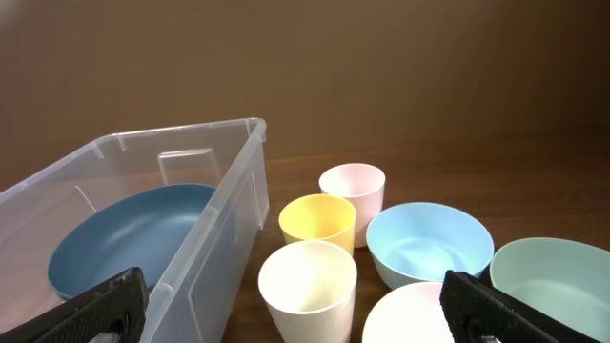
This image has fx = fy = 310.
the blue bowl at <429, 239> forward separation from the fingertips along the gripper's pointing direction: 22.5 cm
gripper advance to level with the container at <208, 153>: 35.7 cm
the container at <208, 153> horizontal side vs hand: Left
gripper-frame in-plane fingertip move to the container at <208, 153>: Left by 14.3 cm / down by 9.8 cm
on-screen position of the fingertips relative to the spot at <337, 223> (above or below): Below
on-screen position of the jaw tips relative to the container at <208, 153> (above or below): Below
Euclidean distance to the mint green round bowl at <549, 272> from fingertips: 30.9 cm
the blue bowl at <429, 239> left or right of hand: Right
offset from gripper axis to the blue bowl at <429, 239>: Right by 14.8 cm / down by 15.3 cm
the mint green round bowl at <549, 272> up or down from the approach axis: Down
